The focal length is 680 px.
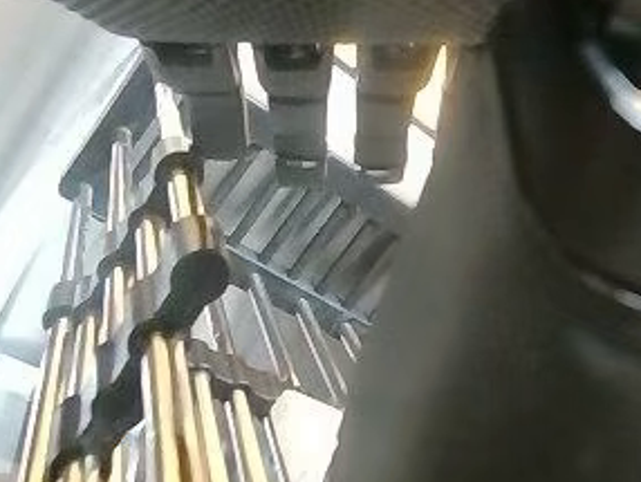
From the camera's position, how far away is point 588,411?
58mm

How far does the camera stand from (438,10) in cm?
6.0

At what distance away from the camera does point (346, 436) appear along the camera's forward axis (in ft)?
0.28

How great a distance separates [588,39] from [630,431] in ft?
0.11

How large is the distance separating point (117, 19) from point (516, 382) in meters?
0.05

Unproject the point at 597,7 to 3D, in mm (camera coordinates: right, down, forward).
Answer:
(20, -17, 49)

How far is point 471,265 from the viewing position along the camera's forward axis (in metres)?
0.06

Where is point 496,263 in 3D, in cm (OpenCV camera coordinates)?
(1.5, 0.2, 5.7)

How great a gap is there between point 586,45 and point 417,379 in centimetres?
3.6

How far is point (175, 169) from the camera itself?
0.559ft

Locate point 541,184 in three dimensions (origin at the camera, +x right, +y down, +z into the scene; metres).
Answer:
(0.017, -0.004, 0.052)

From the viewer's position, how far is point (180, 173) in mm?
169

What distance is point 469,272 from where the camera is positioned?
0.06 metres

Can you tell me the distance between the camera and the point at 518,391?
0.06 meters

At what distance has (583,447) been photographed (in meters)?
0.06
